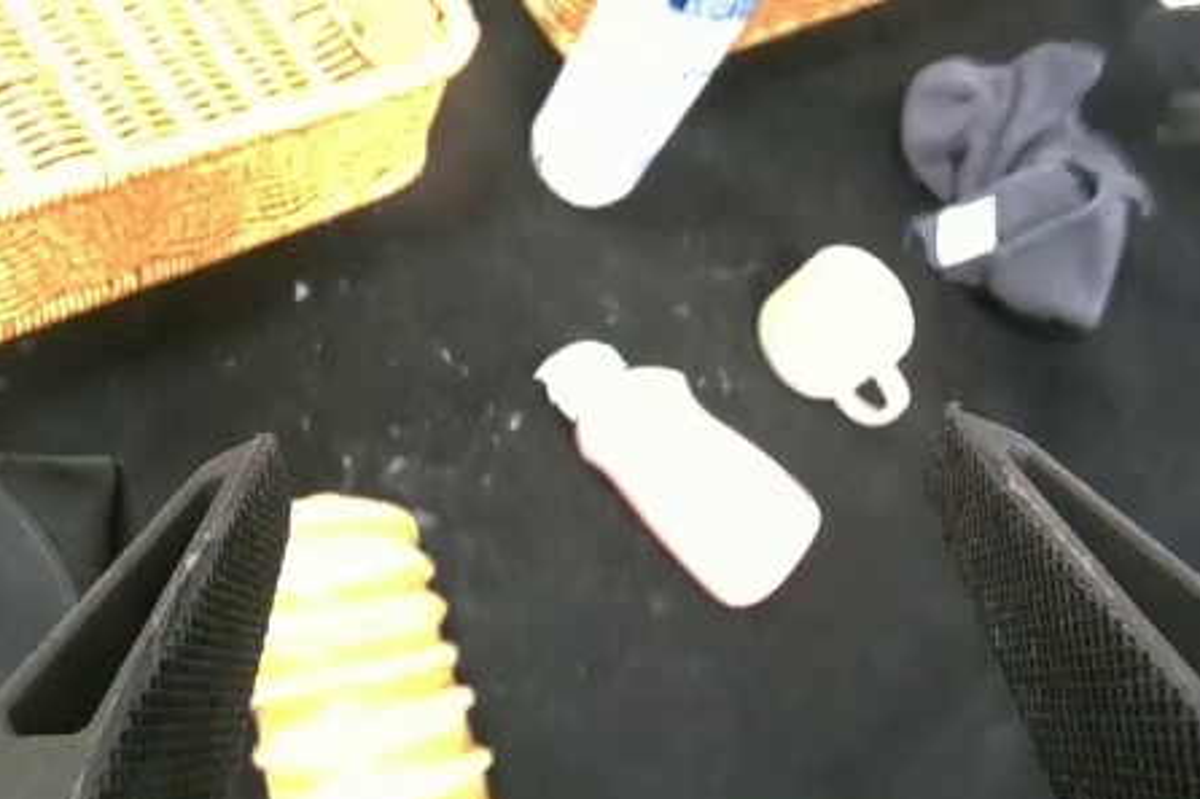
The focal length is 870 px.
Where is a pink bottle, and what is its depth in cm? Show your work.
Pixel: (695, 496)
Edge pixels: (565, 348), (789, 573)
Apparent size = √((789 - 565)² + (573 - 348)²) = 317 px
Real size ≈ 11.7 cm
Distance from the camera = focal length × real size / apparent size = 870 × 11.7 / 317 = 32.1 cm
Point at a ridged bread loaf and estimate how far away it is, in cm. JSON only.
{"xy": [378, 727], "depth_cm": 23.8}
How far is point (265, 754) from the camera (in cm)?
23.8
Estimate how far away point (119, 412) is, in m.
0.279
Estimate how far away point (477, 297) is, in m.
0.343
